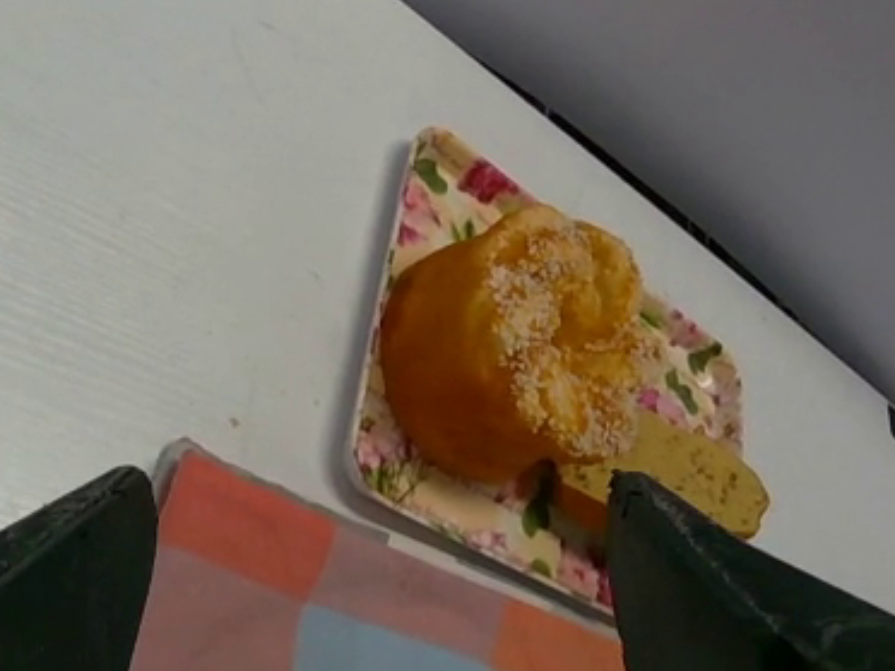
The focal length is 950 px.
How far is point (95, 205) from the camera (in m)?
0.36
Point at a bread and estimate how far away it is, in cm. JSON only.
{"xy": [516, 345], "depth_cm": 37.9}
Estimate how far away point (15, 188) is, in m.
0.34
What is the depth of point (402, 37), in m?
0.53
